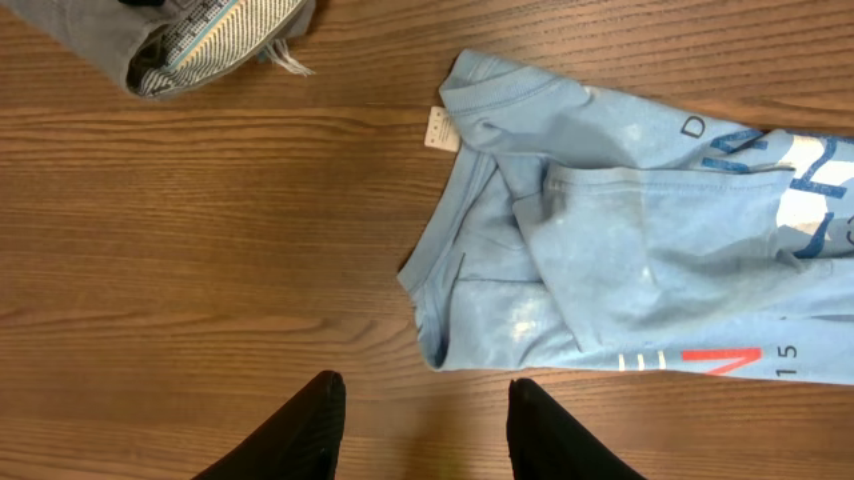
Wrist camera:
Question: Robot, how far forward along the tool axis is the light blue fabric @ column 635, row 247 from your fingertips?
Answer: 0.200 m

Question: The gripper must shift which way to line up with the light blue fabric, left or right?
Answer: right

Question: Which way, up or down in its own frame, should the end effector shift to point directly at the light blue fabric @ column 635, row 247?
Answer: down

